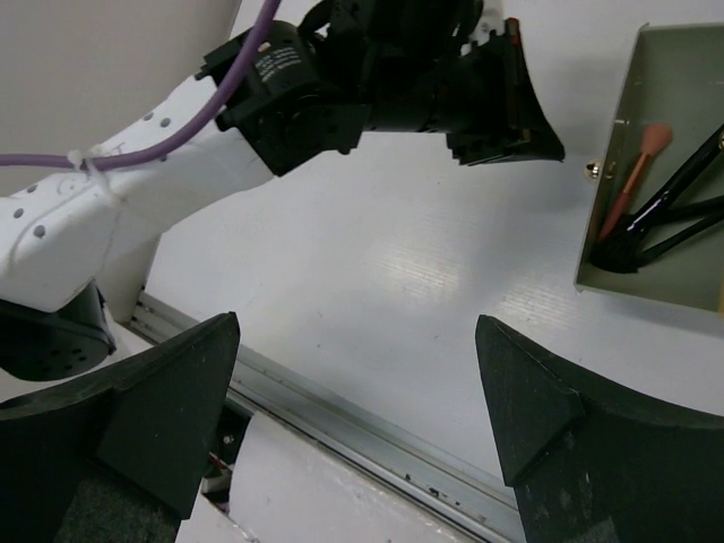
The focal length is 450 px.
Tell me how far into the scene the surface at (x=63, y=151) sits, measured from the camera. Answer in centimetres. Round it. Approximately 69 cm
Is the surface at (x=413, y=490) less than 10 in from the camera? No
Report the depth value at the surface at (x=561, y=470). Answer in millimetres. Approximately 81 mm
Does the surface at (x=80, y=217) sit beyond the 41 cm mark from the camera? No
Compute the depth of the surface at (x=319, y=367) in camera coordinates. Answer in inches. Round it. Approximately 22 in
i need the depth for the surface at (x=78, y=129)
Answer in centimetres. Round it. Approximately 70 cm
